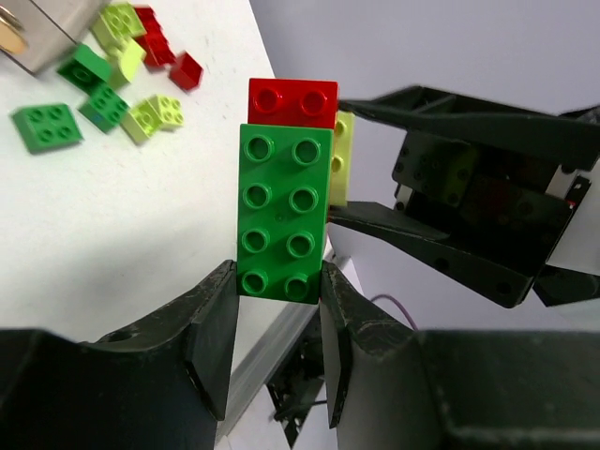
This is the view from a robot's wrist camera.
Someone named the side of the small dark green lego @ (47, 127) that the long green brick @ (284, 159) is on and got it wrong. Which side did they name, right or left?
Left
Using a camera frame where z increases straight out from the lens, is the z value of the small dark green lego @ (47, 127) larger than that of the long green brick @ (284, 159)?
Yes
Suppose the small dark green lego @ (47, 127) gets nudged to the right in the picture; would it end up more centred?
Yes
